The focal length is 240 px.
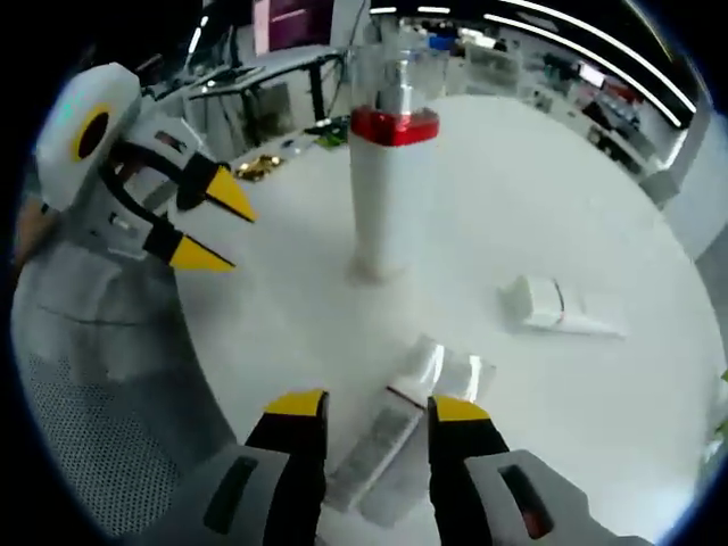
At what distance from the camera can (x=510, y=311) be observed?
186 millimetres

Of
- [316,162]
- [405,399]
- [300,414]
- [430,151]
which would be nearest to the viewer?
[300,414]

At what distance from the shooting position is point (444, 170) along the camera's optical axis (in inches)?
11.36

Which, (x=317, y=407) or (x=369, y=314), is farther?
(x=369, y=314)

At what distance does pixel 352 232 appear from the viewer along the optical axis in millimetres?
226

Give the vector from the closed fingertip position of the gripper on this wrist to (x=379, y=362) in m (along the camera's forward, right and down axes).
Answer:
(0.038, -0.011, 0.000)

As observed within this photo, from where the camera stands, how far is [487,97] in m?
0.581

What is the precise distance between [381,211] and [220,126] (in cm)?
162.6

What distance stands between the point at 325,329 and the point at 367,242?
2.82 inches

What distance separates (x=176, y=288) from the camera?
0.643ft

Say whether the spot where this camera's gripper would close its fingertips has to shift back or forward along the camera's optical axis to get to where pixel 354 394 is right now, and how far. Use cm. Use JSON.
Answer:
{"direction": "forward", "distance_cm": 2.5}

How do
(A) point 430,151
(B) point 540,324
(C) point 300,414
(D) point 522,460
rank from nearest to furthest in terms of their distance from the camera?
(D) point 522,460
(C) point 300,414
(A) point 430,151
(B) point 540,324

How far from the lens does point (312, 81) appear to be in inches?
20.14

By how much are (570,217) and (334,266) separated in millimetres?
333

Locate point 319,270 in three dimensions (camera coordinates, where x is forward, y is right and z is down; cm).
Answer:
(20.4, -5.1, -1.2)

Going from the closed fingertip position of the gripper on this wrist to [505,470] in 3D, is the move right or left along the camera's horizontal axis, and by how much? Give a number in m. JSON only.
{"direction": "right", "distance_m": 0.024}

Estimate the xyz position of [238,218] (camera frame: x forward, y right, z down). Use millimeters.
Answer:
(240, -163, -76)

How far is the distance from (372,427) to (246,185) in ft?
1.042

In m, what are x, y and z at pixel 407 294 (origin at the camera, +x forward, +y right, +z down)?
(0.193, 0.024, 0.008)

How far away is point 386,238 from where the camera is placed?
148 mm

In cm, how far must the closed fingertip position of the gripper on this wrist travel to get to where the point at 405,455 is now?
5.9

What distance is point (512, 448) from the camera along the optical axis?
0.421 ft

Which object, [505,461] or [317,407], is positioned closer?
[505,461]

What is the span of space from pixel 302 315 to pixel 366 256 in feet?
0.225

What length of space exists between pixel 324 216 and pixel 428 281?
124 millimetres

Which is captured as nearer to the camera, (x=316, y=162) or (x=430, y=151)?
(x=430, y=151)

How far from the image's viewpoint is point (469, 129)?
380mm
